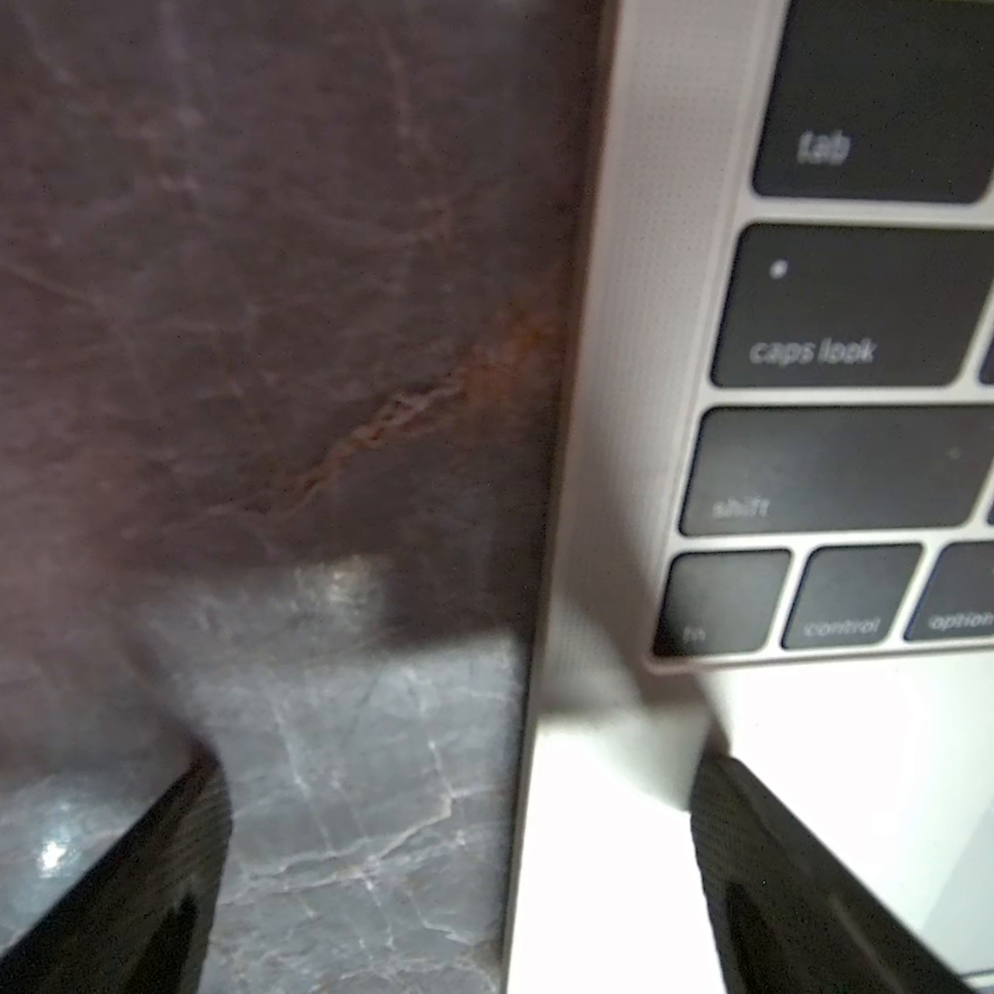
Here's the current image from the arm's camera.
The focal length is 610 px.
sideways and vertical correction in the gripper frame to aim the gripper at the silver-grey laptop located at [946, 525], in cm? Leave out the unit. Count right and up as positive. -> (6.4, 4.3)
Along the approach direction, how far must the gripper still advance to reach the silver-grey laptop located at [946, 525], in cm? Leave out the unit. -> 0.5
